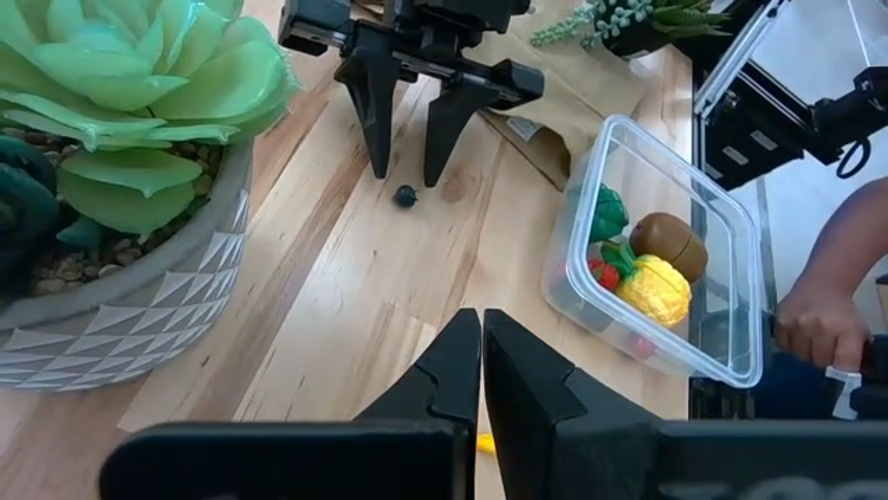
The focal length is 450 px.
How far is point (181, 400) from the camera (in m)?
0.217
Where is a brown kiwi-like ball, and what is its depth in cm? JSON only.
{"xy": [663, 238], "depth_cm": 36.7}
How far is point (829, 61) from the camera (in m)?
3.468
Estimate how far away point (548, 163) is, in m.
0.400
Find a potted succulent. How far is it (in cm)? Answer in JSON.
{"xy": [630, 27], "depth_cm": 47.7}
